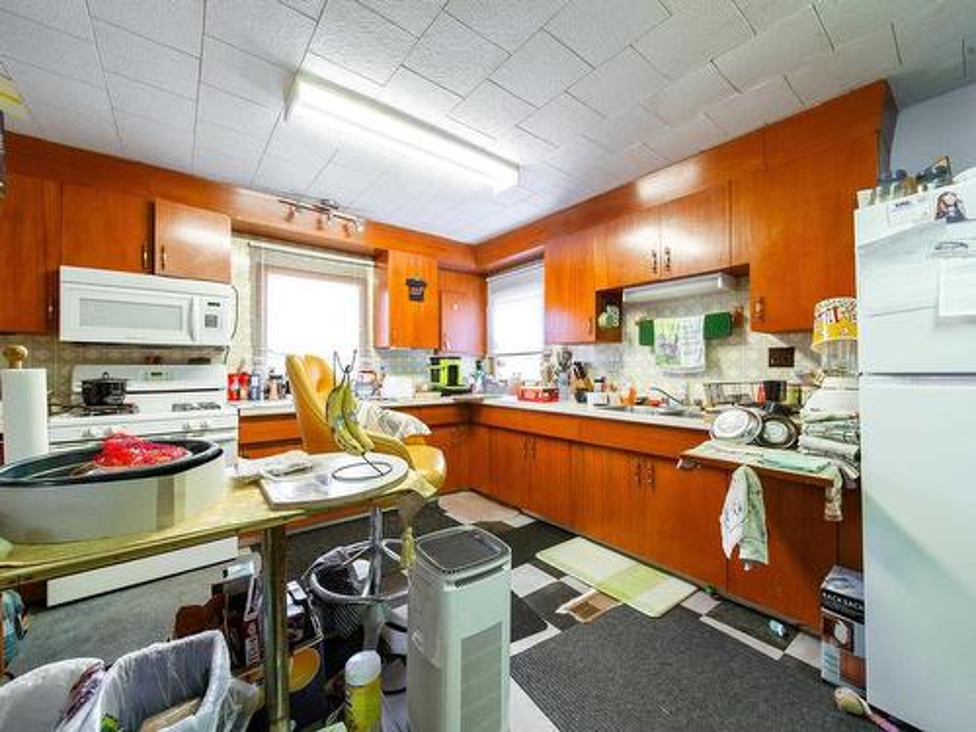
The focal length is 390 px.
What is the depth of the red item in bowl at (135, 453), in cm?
86.0
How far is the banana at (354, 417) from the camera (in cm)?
114.7
